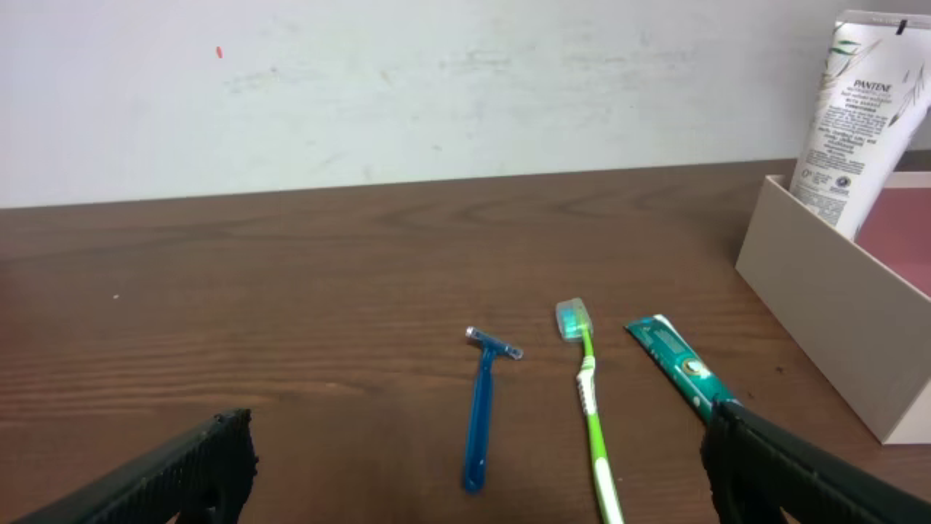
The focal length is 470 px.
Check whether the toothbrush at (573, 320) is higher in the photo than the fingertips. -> Yes.
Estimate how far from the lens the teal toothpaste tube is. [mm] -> 297 mm.
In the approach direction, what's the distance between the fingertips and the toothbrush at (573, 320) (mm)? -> 233 mm.
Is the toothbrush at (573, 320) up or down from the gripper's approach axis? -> Down.
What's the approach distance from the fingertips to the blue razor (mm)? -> 215 mm.
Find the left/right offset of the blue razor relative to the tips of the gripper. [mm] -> 21 mm to the right.
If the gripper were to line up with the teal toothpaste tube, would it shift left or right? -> Right.
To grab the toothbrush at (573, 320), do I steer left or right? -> Right.
